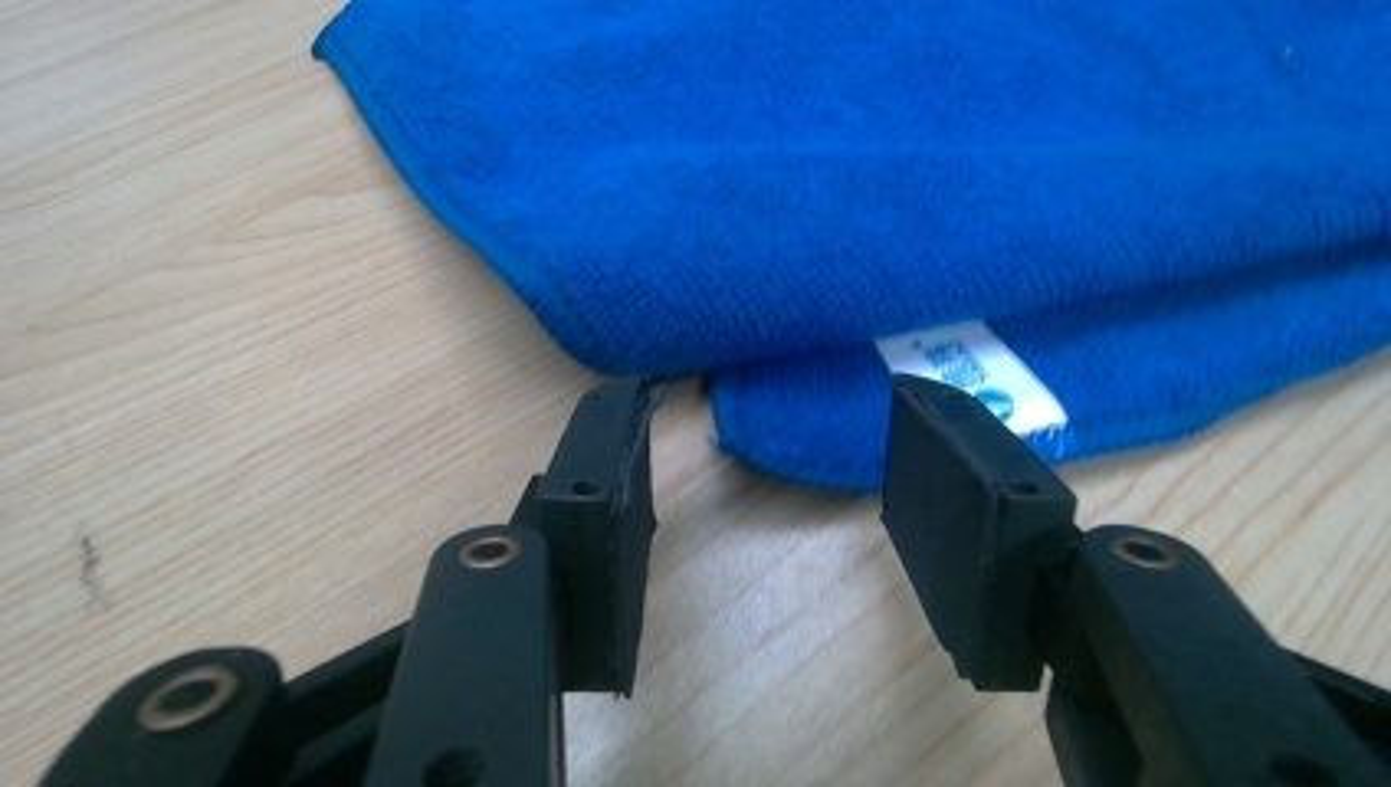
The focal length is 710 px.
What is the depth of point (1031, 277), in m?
0.124
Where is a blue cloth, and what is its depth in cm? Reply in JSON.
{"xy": [759, 181], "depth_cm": 13.7}
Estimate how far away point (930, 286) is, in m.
0.121
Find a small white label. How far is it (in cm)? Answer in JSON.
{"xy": [959, 352], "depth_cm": 11.5}
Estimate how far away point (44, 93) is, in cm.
19.3
